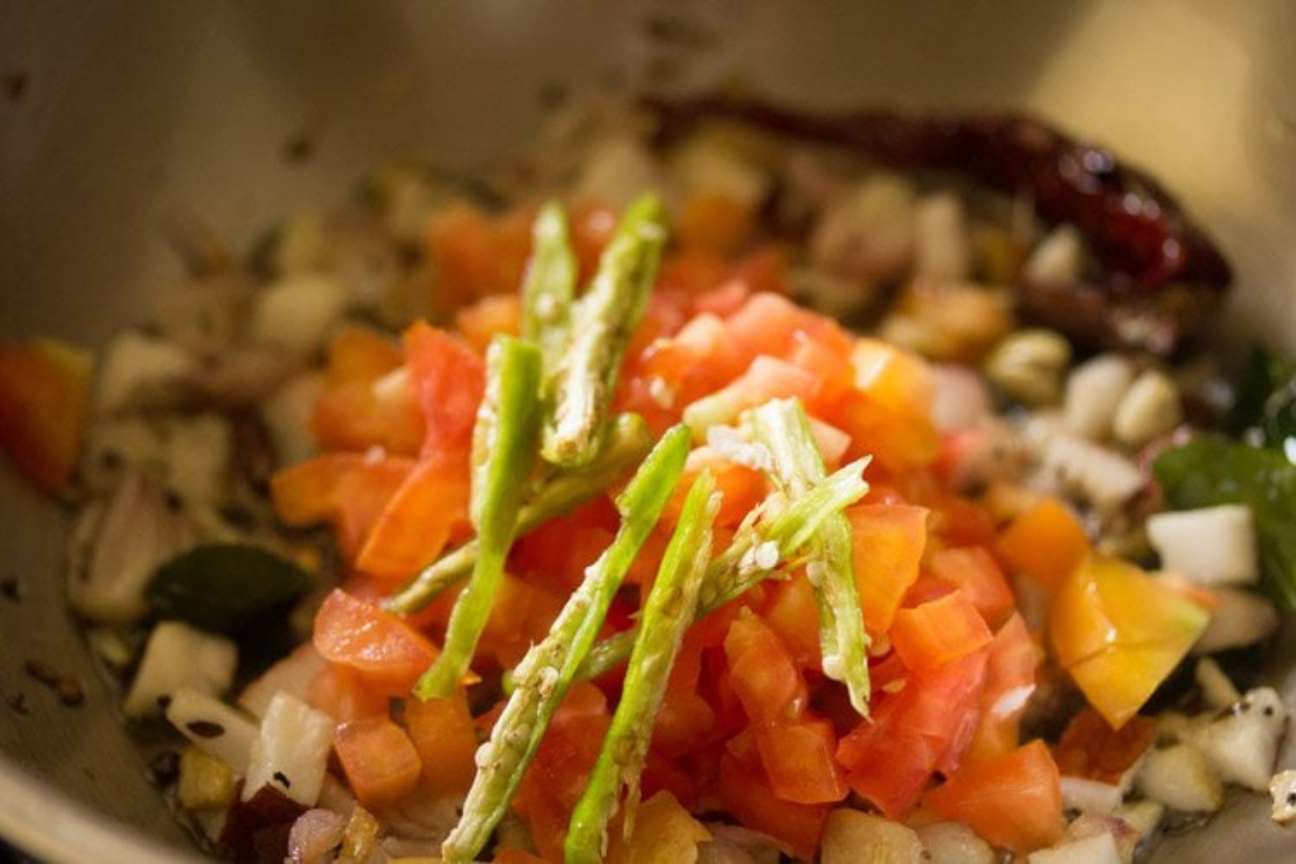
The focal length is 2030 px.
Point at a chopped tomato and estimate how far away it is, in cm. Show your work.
Location: (1122, 633)
Endpoints: (1118, 559), (1124, 723)
Apparent size = √((1124 − 1118)² + (723 − 559)²) = 164 px
Actual size ≈ 1.6 cm
Distance = focal length × actual size ÷ apparent size = 2030 × 1.6 ÷ 164 = 19.8 cm
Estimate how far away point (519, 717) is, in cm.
17.7
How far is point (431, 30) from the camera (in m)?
0.253
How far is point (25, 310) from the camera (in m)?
0.224
